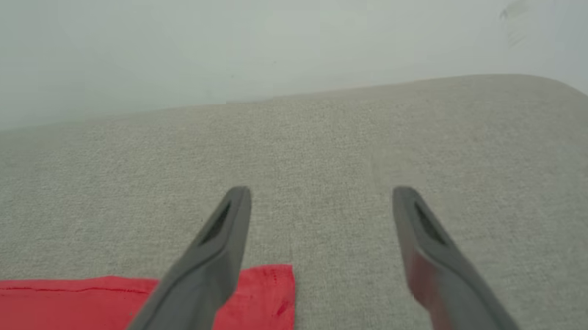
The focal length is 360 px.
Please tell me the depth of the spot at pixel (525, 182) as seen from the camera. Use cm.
24.8 cm.
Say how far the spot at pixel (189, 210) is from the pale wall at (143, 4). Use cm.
37.6 cm.
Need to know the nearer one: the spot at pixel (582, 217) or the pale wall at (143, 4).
The spot at pixel (582, 217).
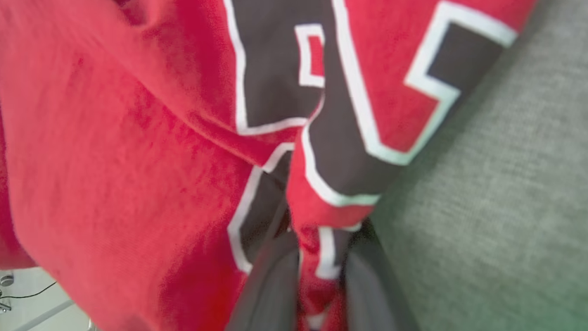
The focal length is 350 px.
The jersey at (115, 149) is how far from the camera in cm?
11.7 cm.
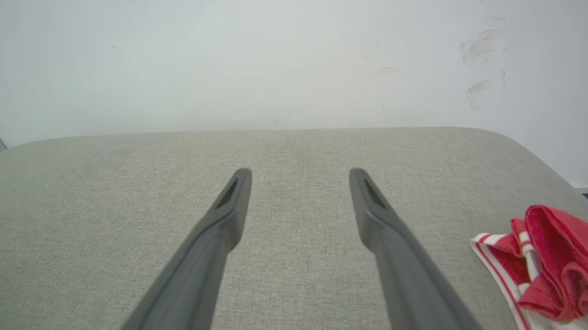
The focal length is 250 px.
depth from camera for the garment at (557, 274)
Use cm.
16.2 cm.
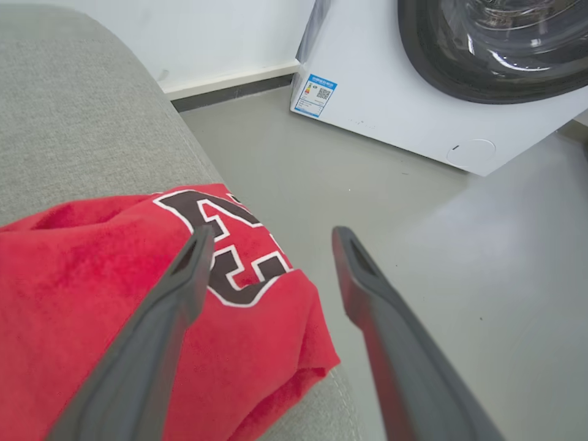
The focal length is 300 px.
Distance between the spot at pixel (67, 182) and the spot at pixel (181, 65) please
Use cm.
50.9 cm.
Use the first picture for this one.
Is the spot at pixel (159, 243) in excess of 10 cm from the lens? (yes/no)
Yes.
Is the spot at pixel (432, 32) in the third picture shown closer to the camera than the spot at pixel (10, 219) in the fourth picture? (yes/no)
No.
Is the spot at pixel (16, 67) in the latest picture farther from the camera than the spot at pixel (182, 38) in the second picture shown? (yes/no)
Yes.
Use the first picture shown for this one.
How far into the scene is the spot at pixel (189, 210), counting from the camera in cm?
26.6 cm.
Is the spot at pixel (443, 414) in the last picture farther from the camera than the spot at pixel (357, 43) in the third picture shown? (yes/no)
No.
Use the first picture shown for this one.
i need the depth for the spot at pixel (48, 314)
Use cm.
21.0 cm.
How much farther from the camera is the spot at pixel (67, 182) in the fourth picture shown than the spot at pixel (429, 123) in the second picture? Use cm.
9.8 cm.
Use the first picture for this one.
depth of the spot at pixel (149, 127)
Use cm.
38.9 cm.
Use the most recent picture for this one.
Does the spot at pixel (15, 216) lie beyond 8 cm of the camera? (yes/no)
Yes.
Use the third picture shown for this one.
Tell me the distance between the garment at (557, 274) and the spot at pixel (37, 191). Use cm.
60.7 cm.
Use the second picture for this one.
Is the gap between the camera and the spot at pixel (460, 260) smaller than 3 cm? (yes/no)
No.
